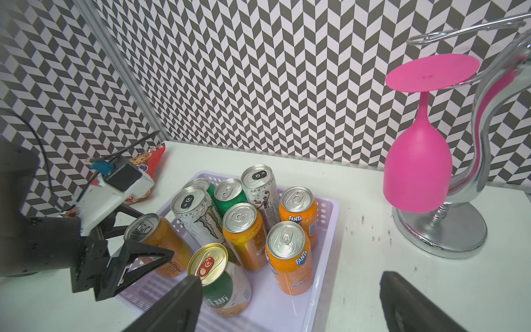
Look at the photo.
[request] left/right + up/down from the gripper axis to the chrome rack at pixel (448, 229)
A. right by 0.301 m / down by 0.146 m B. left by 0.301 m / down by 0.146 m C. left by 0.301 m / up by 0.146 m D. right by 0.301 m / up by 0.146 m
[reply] A. right by 0.301 m / down by 0.146 m
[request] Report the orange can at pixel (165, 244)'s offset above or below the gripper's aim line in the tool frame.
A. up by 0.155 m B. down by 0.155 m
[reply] B. down by 0.155 m
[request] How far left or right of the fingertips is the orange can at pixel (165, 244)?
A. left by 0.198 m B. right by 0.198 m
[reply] A. left by 0.198 m
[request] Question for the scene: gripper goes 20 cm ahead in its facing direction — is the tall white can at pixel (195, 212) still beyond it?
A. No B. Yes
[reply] A. No
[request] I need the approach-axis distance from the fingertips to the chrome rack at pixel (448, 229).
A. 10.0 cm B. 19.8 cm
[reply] B. 19.8 cm
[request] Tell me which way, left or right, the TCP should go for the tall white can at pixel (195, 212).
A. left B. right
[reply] A. left
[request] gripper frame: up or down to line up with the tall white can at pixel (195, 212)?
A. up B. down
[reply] B. down
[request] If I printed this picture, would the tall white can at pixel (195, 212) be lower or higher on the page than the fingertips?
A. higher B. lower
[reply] A. higher
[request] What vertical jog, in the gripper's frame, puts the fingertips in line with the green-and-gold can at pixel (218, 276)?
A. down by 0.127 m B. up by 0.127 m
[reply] A. down by 0.127 m
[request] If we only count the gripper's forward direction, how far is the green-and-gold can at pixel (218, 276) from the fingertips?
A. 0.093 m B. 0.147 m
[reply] A. 0.093 m
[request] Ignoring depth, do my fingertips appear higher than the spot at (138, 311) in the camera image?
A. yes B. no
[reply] A. yes
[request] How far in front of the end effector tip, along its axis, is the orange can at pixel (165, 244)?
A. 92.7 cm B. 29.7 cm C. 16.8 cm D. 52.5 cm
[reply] C. 16.8 cm
